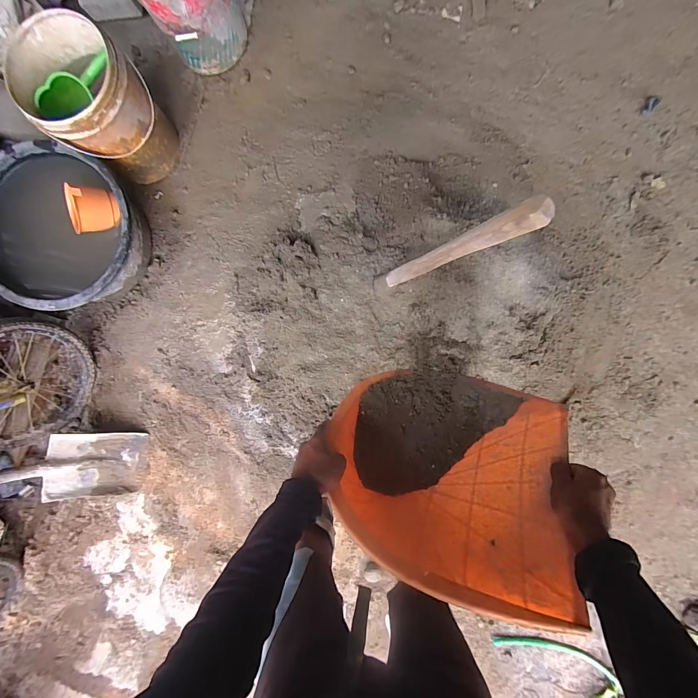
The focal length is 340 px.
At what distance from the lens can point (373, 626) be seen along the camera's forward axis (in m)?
1.172

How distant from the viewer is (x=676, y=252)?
1.196m

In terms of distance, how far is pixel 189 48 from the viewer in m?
1.156

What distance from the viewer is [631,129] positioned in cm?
120.4

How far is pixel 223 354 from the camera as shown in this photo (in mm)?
1279

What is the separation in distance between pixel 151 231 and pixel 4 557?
1.350 metres

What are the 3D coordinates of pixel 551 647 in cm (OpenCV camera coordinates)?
(72.6, 107.8, 122.4)

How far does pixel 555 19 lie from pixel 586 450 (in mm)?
1464

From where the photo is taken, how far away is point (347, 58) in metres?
1.249

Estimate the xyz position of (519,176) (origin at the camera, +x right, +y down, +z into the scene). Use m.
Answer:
(0.584, -0.595, 1.210)

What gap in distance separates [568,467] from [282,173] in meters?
1.255

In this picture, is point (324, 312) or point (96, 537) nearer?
point (324, 312)

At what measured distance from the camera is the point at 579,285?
1.196 m

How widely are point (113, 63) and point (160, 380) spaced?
0.967 meters

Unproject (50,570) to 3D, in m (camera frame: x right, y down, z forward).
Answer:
(-1.156, 0.856, 1.279)

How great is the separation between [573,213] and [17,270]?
1.891 metres

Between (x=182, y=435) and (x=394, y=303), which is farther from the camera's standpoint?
(x=182, y=435)

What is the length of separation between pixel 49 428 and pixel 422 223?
58.22 inches

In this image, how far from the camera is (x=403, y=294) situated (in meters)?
1.166

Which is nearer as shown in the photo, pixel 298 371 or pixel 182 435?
pixel 298 371

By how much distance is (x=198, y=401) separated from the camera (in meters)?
1.292
